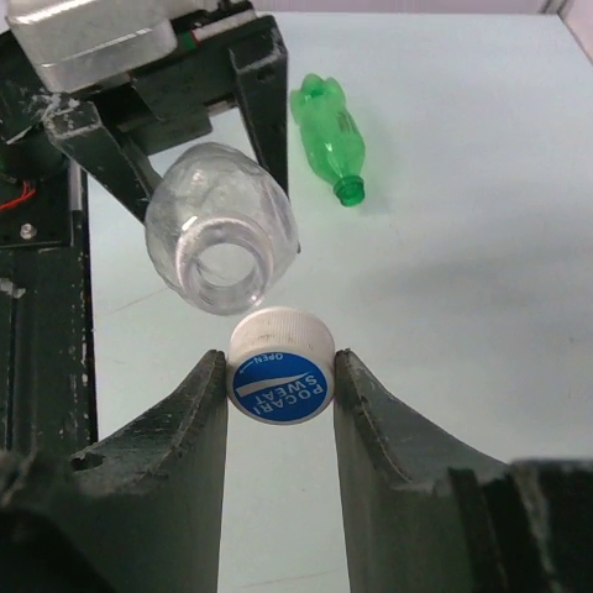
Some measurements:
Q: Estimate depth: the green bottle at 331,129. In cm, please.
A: 54.2
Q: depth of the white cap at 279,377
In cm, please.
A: 13.1
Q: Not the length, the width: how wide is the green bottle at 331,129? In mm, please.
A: 58
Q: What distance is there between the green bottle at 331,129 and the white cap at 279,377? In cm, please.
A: 45.7
